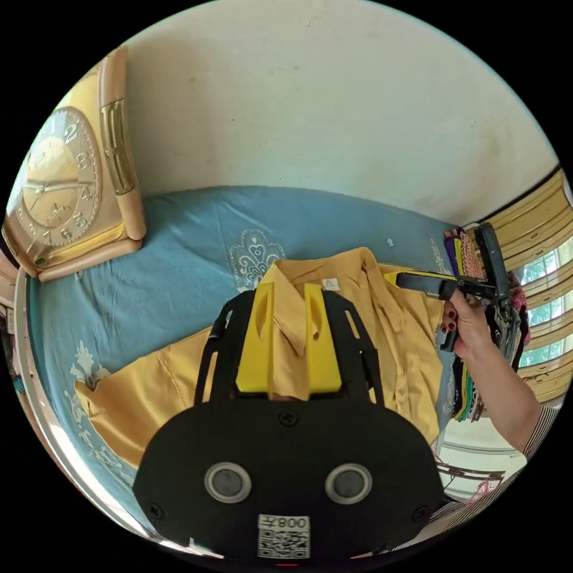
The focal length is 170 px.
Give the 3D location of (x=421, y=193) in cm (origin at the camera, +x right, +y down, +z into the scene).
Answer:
(40.2, -29.8, 35.7)

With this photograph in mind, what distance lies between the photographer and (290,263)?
0.252 meters

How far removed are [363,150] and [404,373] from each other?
0.452 meters

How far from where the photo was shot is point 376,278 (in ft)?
0.941

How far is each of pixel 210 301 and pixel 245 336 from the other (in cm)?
16.7

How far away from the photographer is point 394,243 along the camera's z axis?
1.163 feet

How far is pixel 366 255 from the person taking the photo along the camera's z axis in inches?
11.01

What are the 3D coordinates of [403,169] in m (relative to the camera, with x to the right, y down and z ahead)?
(0.270, -0.287, 0.270)

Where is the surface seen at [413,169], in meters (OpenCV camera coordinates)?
(0.301, -0.295, 0.267)

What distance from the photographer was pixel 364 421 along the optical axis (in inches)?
1.74

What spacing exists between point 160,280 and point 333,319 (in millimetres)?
245

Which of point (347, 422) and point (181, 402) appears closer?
point (347, 422)

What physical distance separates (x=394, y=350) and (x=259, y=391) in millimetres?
316

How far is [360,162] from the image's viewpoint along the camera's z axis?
0.257 m

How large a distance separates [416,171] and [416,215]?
22.7 cm

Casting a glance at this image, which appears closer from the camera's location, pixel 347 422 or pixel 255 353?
pixel 347 422

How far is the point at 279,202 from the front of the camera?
0.286 meters

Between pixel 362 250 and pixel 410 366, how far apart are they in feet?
0.889

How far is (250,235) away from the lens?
258mm

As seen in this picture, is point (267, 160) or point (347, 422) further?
point (267, 160)

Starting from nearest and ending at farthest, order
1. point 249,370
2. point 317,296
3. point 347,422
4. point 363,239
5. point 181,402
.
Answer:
1. point 347,422
2. point 249,370
3. point 317,296
4. point 181,402
5. point 363,239

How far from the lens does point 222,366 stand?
0.222 feet

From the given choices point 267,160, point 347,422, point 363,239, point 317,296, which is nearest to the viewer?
point 347,422
